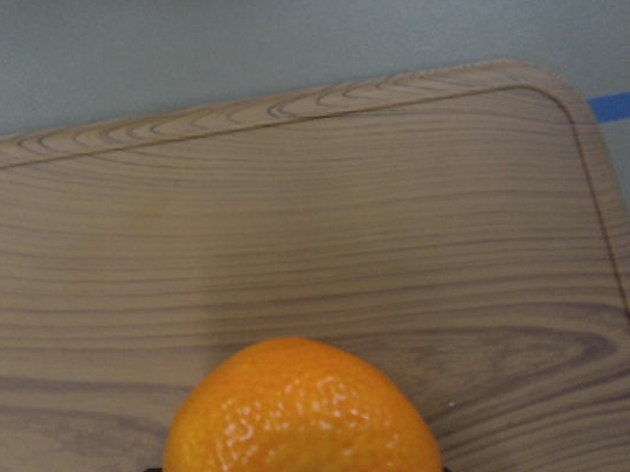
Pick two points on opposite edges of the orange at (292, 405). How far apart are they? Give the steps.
Real span: about 5.9 cm
Edge pixels: (182, 405), (412, 405)
Apparent span = 412 - 182 = 230 px
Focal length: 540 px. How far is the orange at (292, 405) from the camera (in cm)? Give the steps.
Distance from the camera = focal length * real span / apparent span = 540 * 5.9 / 230 = 13.9 cm
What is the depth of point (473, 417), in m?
0.173
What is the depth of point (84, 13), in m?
0.219
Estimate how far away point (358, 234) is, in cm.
18.6
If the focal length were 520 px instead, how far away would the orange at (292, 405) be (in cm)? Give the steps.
Distance from the camera = focal length * real span / apparent span = 520 * 5.9 / 230 = 13.3 cm
